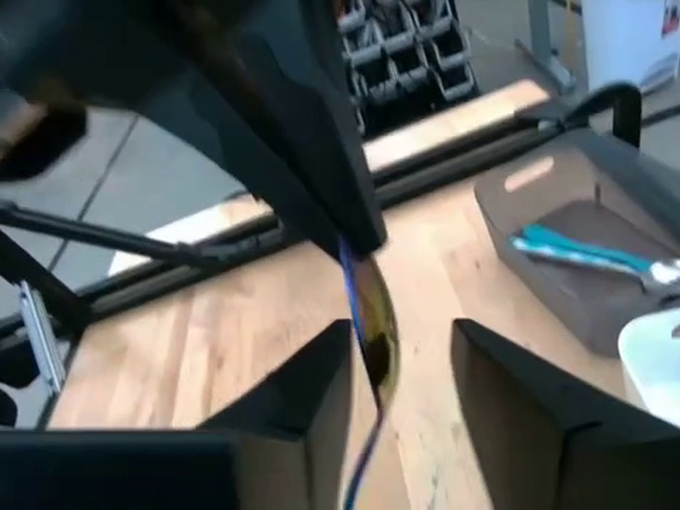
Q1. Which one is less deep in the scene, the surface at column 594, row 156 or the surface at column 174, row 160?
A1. surface at column 594, row 156

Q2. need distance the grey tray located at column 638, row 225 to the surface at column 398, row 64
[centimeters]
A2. 183.7

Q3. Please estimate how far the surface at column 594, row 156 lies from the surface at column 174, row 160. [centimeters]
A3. 310.9

